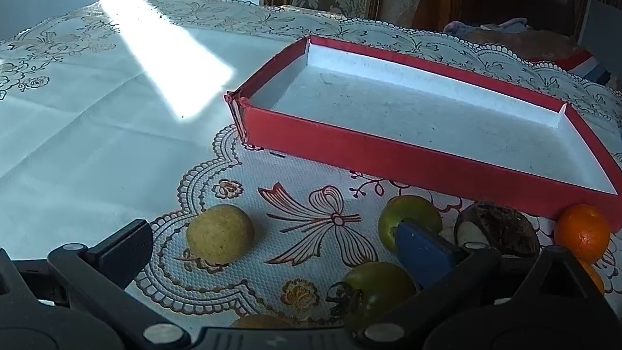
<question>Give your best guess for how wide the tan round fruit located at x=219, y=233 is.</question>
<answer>3.2cm.</answer>
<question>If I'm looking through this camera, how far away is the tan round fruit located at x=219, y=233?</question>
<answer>16.0cm.</answer>
